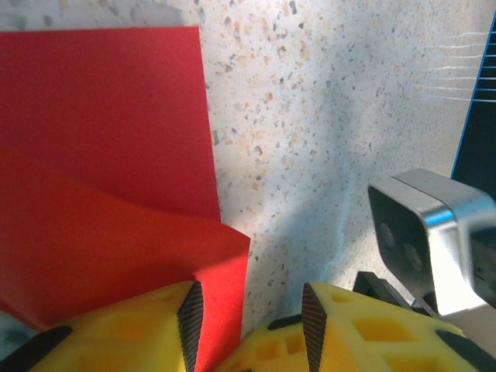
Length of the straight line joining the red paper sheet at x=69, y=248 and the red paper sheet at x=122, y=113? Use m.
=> 0.031 m
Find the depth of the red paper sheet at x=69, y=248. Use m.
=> 0.063 m
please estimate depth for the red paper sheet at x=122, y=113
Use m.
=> 0.067 m
